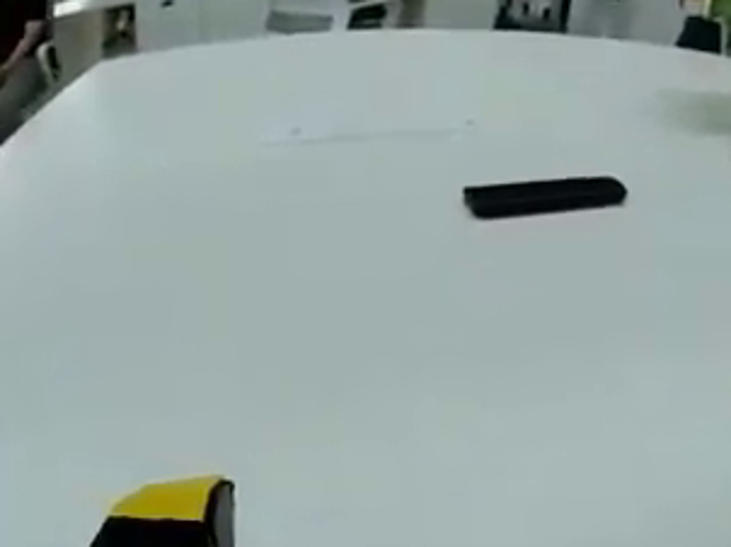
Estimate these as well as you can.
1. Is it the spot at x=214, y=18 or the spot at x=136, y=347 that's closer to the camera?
the spot at x=136, y=347
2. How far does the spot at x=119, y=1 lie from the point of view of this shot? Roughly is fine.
82 inches
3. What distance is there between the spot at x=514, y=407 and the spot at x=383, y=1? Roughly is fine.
80 inches
